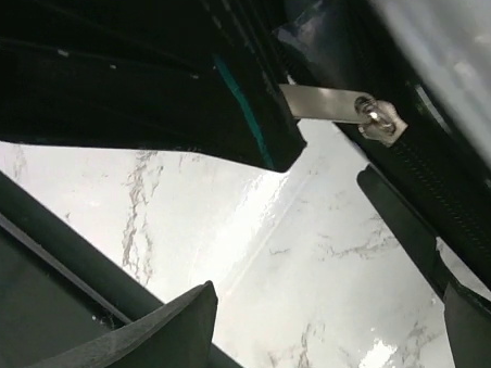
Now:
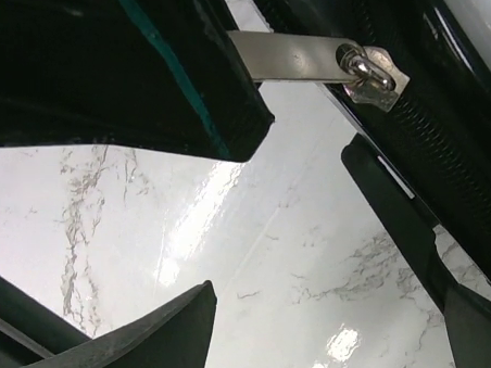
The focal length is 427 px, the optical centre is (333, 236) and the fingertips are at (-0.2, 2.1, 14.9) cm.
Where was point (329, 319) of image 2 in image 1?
[349, 276]
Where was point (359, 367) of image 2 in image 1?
[374, 321]
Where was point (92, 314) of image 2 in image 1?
[146, 265]
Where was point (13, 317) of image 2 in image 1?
[81, 266]
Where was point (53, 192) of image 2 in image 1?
[122, 159]
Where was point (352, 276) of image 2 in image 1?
[371, 236]
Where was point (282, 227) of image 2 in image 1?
[312, 192]
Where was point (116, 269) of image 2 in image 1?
[169, 227]
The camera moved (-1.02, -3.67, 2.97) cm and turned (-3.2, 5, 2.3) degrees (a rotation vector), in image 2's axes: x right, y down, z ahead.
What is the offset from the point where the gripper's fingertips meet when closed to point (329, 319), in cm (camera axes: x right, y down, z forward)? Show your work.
Match in image 1: (349, 276)
Lens distortion: small
With the camera's turn undone = (349, 276) rotated by (3.2, -5, -2.3) degrees = (313, 252)
Disparity in y = 252 - 319 = -67 px
Pixels from centre = 252 - 236 = 16 px
Depth = (focal length × move down - pixels from centre × move ahead) / disparity = (427 × (-3.67) - 16 × 2.97) / (-67) = (-1567.09 - 47.52) / (-67) = -1614.61 / (-67) = 24.1 cm
Right of the camera = (x - centre x) × depth / focal length = (329 - 333) × 24.1 / 427 = -0.2 cm
Down from the camera = (y - centre y) × depth / focal length = (319 - 236) × 24.1 / 427 = 4.7 cm
Offset = (right, down, depth) - fingertips = (-0.2, 4.7, 24.1) - (-0.2, 2.1, 14.9) = (0.0, 2.6, 9.2) cm
Would the fingertips close on that exact spot? no
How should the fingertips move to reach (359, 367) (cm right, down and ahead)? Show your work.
Match in image 1: (374, 321)
Lens distortion: small
With the camera's turn undone = (374, 321) rotated by (3.2, -5, -2.3) degrees = (339, 295)
Disparity in y = 295 - 367 = -72 px
Pixels from centre = 295 - 236 = 59 px
Depth = (focal length × move down - pixels from centre × move ahead) / disparity = (427 × (-3.67) - 59 × 2.97) / (-72) = (-1567.09 - 175.23) / (-72) = -1742.32 / (-72) = 24.2 cm
Right of the camera = (x - centre x) × depth / focal length = (359 - 333) × 24.2 / 427 = 1.5 cm
Down from the camera = (y - centre y) × depth / focal length = (367 - 236) × 24.2 / 427 = 7.4 cm
Offset = (right, down, depth) - fingertips = (1.5, 7.4, 24.2) - (-0.2, 2.1, 14.9) = (1.7, 5.3, 9.3) cm
Would the fingertips close on that exact spot? no
